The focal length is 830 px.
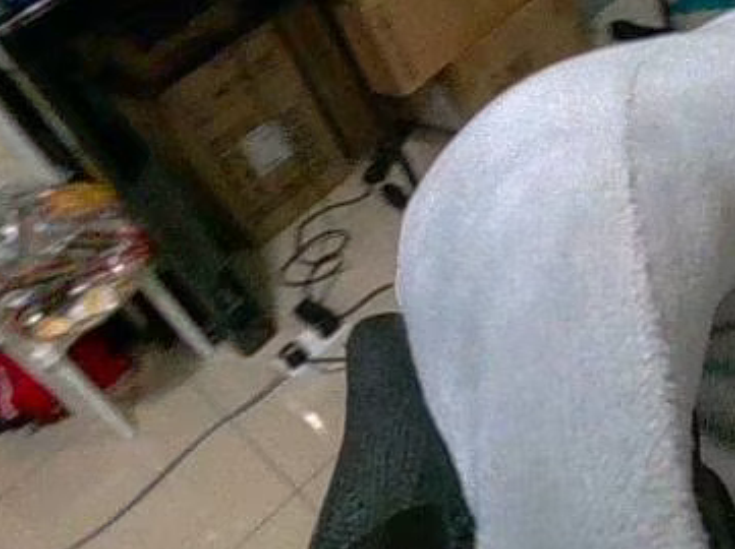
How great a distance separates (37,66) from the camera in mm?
1200

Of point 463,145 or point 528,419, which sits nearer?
point 528,419

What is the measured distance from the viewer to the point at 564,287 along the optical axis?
0.196 ft

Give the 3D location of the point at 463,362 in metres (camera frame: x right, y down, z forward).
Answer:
(0.008, 0.007, 0.067)

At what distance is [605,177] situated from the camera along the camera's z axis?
0.064 m

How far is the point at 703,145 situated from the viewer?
0.072 meters

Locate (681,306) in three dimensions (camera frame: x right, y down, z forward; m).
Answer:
(0.024, 0.002, 0.060)

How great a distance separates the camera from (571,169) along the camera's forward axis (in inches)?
2.60

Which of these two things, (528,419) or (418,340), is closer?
(528,419)

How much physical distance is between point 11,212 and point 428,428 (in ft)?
4.324

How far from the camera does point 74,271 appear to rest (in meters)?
1.330

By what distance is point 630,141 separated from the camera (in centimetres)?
6.7

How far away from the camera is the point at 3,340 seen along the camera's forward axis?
1.471 m

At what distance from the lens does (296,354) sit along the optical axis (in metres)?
1.348

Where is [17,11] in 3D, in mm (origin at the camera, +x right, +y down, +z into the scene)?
(-469, -357, 1165)

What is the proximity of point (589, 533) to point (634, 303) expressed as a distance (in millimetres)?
16

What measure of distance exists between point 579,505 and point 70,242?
1.346 meters

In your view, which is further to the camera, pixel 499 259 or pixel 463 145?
pixel 463 145
